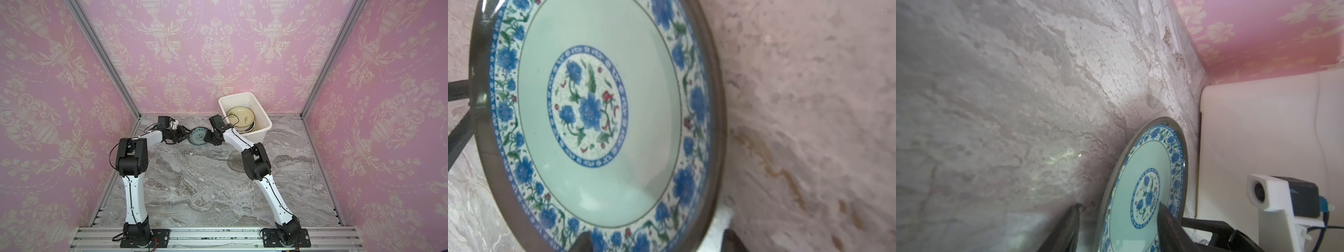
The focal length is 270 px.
- Compute the left/right, up/down and forward/back components of the move to the plate at x=598, y=110, in the hand frame. I need it in meters.
= left 0.02 / up 0.03 / forward 0.04
